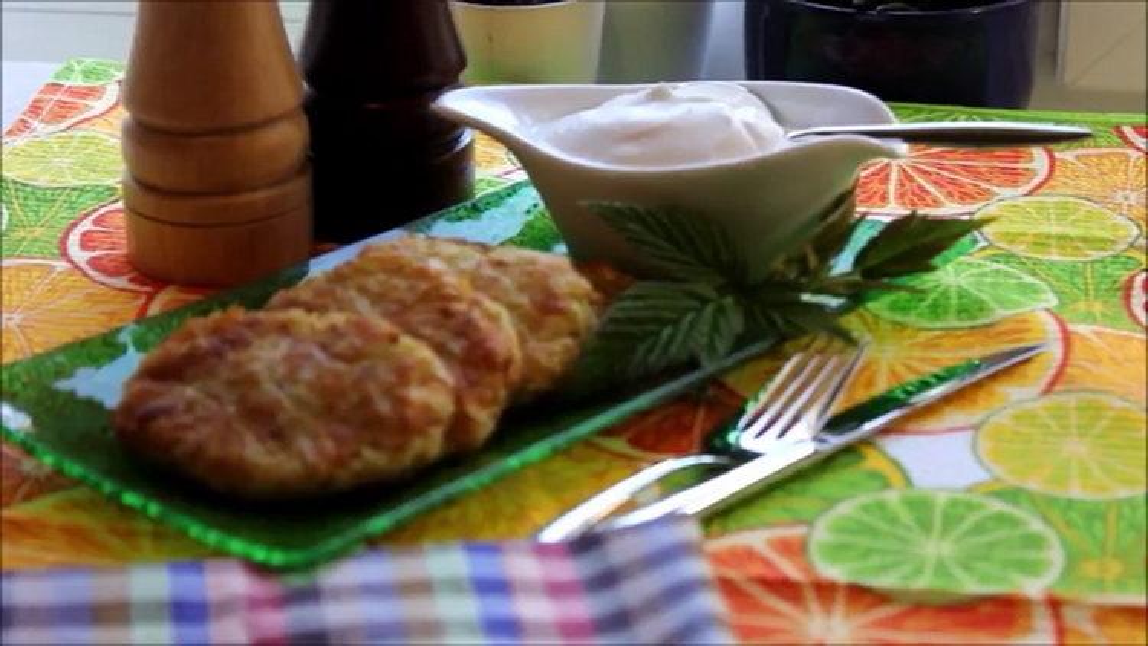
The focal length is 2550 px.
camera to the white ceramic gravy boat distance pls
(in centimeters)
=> ~84cm
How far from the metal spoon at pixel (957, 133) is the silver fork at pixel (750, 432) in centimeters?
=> ~16cm
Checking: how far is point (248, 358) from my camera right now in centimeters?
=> ~76cm
